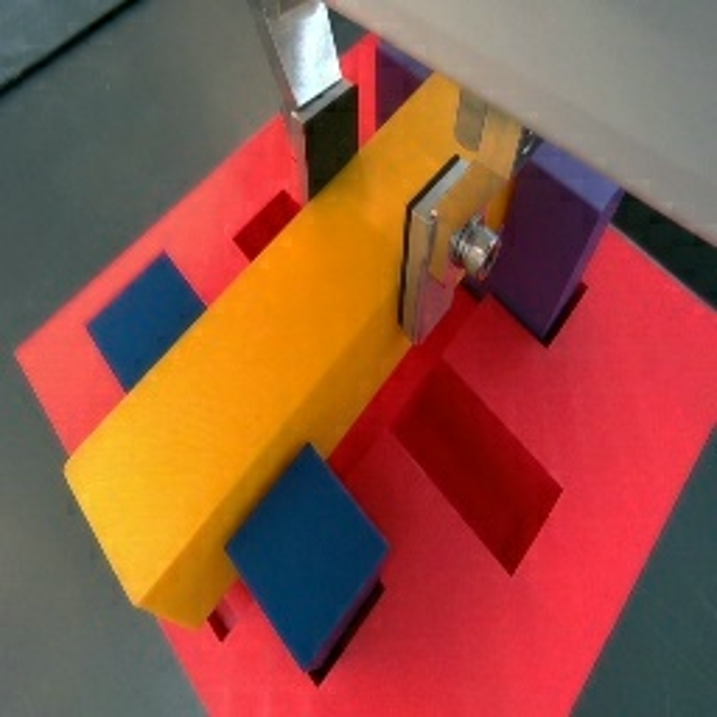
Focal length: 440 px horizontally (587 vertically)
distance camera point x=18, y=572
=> 0.213 meters
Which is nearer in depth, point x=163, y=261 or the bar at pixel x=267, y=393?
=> The bar at pixel x=267, y=393
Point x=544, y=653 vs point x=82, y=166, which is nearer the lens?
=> Point x=544, y=653
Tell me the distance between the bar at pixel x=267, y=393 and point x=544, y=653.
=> 0.118 meters
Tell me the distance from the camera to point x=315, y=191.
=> 0.138 meters
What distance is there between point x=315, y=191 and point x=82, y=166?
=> 0.249 meters
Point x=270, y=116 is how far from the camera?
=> 0.317 meters
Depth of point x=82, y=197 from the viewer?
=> 0.293 meters
